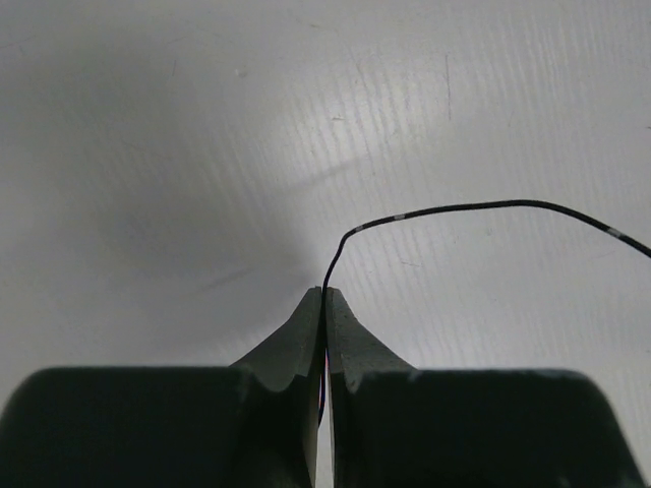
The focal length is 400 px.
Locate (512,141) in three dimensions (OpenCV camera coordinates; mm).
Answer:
(78, -46, 167)

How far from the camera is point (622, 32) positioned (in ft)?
0.533

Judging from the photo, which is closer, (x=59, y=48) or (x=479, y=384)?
(x=479, y=384)

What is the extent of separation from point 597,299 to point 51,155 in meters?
0.248

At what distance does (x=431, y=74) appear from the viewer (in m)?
0.153

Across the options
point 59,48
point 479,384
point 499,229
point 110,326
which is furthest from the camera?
point 499,229

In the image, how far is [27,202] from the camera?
14.0cm

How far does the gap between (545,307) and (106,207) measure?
20.0 centimetres

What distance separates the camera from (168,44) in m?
0.134

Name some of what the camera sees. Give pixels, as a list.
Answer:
- cable [458, 208]

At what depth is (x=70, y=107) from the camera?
13.4 cm

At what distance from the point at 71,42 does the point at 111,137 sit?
3.1cm

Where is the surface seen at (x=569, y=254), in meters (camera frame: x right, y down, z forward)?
(0.115, 0.002, 0.189)

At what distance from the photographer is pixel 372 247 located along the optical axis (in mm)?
169

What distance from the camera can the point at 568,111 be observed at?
0.551 ft

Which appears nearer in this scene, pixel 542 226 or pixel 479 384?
pixel 479 384

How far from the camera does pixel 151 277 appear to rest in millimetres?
155

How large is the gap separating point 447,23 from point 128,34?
11.3 cm
